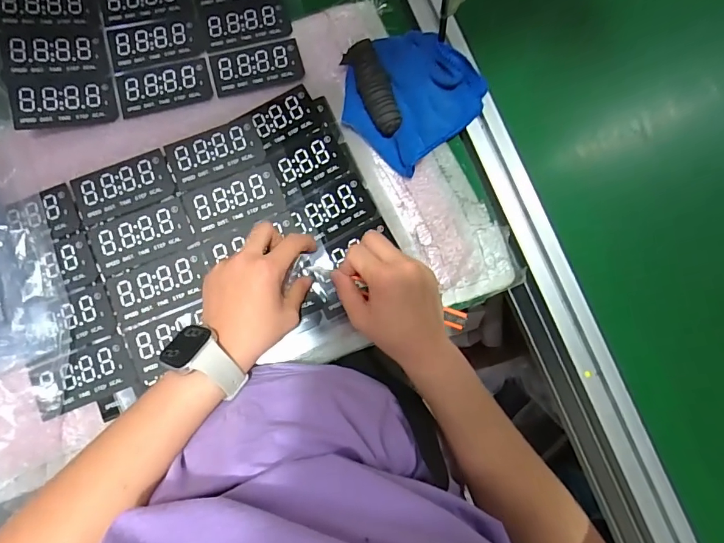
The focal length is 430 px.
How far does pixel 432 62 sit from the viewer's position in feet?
1.418

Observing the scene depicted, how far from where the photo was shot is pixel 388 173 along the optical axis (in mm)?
444

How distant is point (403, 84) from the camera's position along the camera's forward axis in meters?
0.426

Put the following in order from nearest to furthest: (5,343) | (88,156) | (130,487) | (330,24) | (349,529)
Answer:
(349,529), (130,487), (5,343), (88,156), (330,24)

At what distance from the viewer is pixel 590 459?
509mm

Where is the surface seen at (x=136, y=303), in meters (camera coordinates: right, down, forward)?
(-0.212, 0.030, 0.387)

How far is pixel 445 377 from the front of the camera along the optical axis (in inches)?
14.18

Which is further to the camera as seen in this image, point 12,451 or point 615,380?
point 615,380

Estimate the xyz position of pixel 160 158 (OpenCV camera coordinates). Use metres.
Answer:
(-0.196, -0.110, 0.404)

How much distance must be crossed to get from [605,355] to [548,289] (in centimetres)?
8.6

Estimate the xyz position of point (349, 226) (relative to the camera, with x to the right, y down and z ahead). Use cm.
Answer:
(-1.4, -4.5, 43.0)

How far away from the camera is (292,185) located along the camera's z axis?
0.425 metres

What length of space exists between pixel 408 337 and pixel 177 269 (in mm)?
224

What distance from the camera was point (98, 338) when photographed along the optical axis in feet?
1.253

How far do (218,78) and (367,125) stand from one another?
156 mm

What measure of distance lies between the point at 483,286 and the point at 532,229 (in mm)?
81

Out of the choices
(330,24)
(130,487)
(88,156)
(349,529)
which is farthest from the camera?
(330,24)

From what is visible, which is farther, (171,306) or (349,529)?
(171,306)

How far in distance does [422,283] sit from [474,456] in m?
0.143

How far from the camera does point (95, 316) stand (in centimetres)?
38.3

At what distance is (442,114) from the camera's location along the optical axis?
0.446 m

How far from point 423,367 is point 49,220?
0.369m

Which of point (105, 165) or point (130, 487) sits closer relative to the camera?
point (130, 487)
